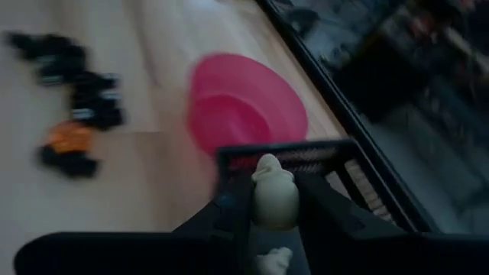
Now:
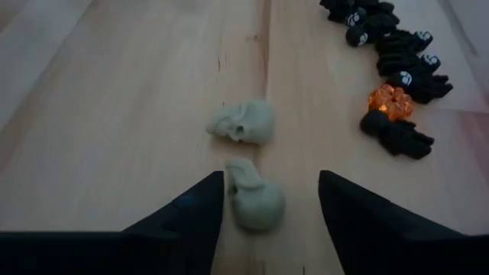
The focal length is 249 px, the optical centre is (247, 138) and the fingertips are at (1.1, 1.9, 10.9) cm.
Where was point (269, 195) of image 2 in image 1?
out of view
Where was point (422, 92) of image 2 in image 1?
[104, 121]
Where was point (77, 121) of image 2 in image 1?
out of view
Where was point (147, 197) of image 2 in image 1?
out of view
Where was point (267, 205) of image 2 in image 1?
out of view
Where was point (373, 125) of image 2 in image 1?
[45, 158]
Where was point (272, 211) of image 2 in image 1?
out of view
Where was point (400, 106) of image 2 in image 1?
[70, 139]
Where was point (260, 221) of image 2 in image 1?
out of view
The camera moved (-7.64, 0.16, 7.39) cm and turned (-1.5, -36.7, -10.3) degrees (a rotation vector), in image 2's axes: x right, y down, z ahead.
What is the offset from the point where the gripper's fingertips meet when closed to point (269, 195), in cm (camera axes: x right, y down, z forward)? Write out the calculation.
Same point in image 1: out of view, so can't triangulate
Depth ≈ 10.0 cm
Right of the camera = (x − centre x) × depth ÷ focal length = (269 − 247) × 10.0 ÷ 249 = 0.9 cm
Down from the camera = (y − centre y) × depth ÷ focal length = (195 − 138) × 10.0 ÷ 249 = 2.3 cm
From the fingertips = (right, down, depth) − fingertips = (0.9, 2.3, 10.0) − (1.1, 1.9, 10.9) = (-0.2, 0.4, -0.9) cm
Would the fingertips close on that exact spot? yes
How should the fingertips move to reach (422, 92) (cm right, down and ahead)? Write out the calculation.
Same point in image 1: (104, 121)
Lens distortion: small
With the camera's turn undone = (104, 121) rotated by (1.5, 36.7, 10.3) degrees = (281, 108)
Disparity in x = 281 − 422 = -141 px
Pixels from centre = 281 − 247 = 34 px
Depth = (focal length × move right − pixels from centre × move ahead) ÷ disparity = (249 × (-7.64) − 34 × 7.39) ÷ (-141) = (-1902.36 − 251.26) ÷ (-141) = -2153.62 ÷ (-141) = 15.3 cm
Right of the camera ≈ 11.0 cm
Down from the camera ≈ -2.9 cm
From the fingertips = (right, down, depth) − fingertips = (11.0, -2.9, 15.3) − (1.1, 1.9, 10.9) = (9.9, -4.8, 4.4) cm
Would the fingertips close on that exact spot? no
